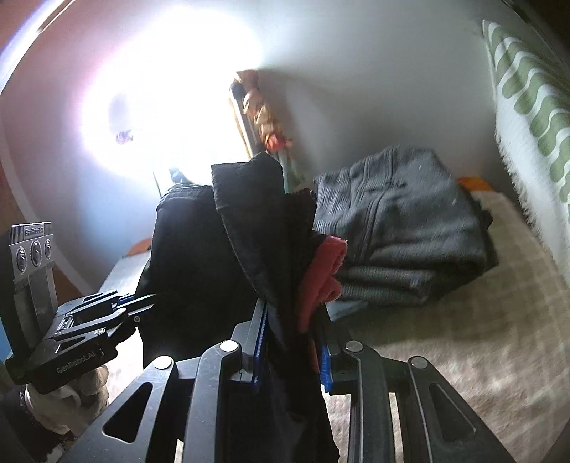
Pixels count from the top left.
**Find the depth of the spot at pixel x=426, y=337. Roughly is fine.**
207 mm

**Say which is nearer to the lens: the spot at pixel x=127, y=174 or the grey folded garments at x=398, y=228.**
The grey folded garments at x=398, y=228

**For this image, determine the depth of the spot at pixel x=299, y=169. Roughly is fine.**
450 mm

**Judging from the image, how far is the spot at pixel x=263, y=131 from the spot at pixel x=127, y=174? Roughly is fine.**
447 mm

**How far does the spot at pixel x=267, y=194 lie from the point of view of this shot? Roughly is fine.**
102 mm

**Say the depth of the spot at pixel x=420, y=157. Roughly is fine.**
264 mm

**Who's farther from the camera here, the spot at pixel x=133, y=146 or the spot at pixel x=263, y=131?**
The spot at pixel x=133, y=146

